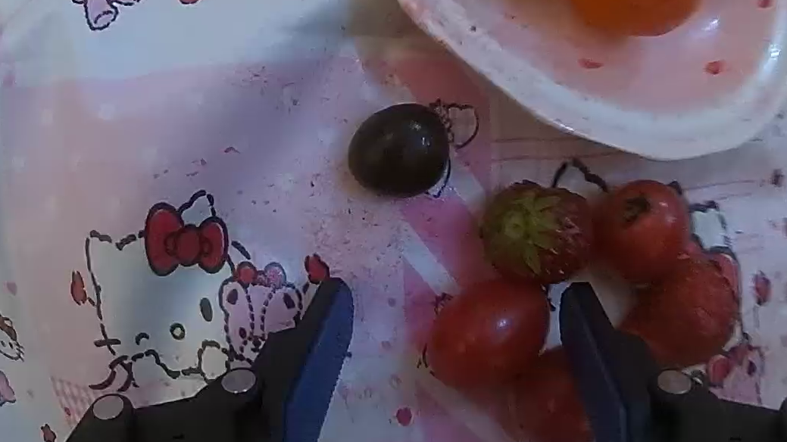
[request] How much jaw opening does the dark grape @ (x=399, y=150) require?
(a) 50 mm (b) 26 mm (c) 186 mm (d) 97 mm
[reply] (b) 26 mm
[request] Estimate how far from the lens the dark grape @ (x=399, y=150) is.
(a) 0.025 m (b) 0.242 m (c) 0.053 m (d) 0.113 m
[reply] (d) 0.113 m
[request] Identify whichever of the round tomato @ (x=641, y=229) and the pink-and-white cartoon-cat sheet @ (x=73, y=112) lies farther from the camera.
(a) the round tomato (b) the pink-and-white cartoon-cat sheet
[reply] (a) the round tomato
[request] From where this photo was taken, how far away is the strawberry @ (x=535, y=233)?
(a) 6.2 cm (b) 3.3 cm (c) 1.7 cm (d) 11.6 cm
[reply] (d) 11.6 cm
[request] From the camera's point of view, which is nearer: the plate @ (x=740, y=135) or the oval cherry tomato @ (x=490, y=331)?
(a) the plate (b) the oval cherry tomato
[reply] (b) the oval cherry tomato
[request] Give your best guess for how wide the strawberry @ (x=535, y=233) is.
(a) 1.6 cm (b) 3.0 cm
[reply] (b) 3.0 cm
